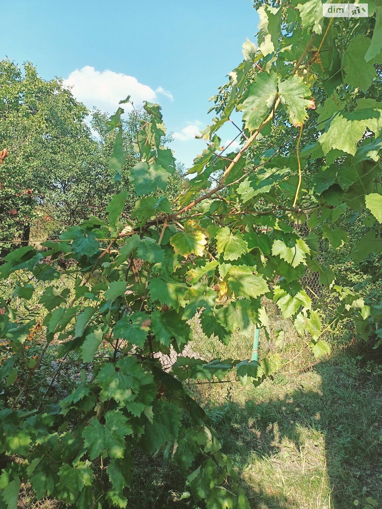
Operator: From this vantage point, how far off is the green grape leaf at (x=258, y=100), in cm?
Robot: 94.2 cm.
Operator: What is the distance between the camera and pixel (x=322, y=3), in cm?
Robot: 84.4 cm.
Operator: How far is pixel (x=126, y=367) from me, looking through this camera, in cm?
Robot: 99.5 cm.
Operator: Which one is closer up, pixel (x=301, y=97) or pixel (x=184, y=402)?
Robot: Pixel (x=301, y=97).
